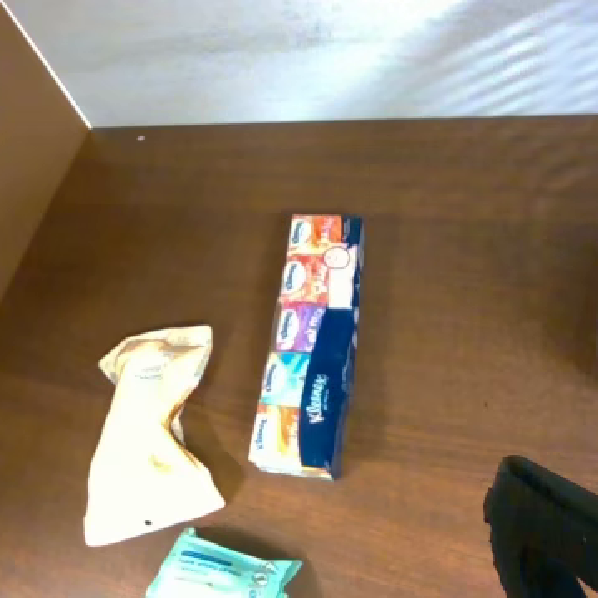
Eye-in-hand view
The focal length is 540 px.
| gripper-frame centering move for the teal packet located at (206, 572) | Left 2 cm / down 34 cm. |
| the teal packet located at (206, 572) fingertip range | 41 cm. |
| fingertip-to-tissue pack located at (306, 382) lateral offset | Right 7 cm. |
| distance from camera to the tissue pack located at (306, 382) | 49 cm. |
